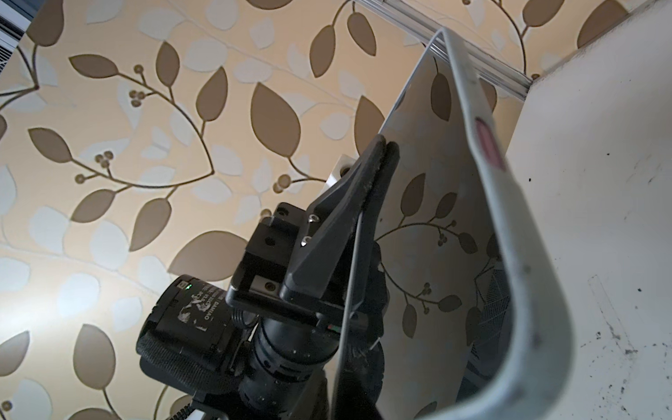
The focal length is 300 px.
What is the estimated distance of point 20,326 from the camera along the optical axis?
0.61 meters

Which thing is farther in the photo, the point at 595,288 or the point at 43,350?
the point at 43,350

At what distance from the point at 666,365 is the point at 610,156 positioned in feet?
0.79

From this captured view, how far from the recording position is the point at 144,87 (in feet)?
2.14

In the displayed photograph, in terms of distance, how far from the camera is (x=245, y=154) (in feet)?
2.14

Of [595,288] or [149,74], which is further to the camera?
[149,74]

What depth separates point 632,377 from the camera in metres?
0.23

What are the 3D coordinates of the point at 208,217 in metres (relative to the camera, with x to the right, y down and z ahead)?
(-0.252, 0.015, 0.641)

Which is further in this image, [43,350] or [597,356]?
[43,350]

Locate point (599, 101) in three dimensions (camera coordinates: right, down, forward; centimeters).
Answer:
(38.6, -14.9, 39.7)

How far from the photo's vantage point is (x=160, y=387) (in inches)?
24.22

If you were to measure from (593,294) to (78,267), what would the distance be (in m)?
0.83

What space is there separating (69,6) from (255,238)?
0.77 metres

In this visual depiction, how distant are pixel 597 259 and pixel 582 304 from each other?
5.0 centimetres

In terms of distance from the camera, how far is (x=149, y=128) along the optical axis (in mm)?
646

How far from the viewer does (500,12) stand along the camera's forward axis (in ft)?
1.82

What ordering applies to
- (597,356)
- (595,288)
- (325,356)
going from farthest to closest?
(595,288) → (597,356) → (325,356)

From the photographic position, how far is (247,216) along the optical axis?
2.114 feet

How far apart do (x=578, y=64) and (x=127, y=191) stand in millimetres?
867

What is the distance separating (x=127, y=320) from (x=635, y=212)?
2.660 ft

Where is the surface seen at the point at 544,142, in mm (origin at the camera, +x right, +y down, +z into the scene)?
(368, -111, 490)

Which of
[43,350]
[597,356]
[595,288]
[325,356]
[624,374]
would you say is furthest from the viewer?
[43,350]

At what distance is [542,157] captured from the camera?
0.48 m
